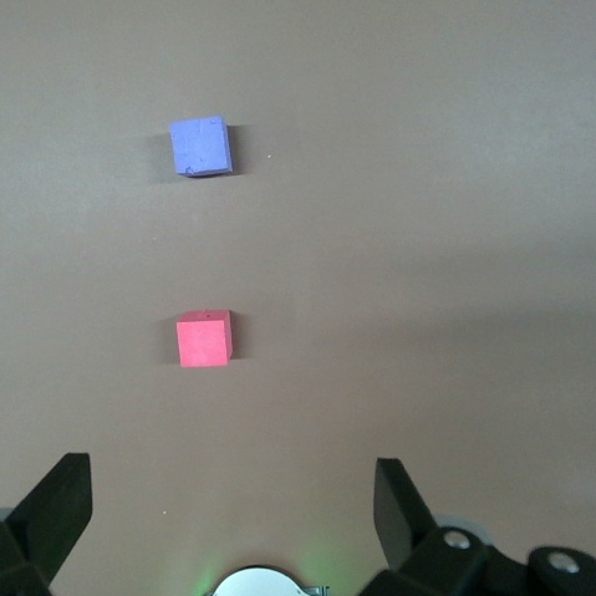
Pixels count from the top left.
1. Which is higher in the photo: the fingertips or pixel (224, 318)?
Pixel (224, 318) is higher in the photo.
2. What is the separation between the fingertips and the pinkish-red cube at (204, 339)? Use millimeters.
It's 445 mm.
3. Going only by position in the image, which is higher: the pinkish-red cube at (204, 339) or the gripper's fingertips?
In the image, the pinkish-red cube at (204, 339) appears higher than the gripper's fingertips.
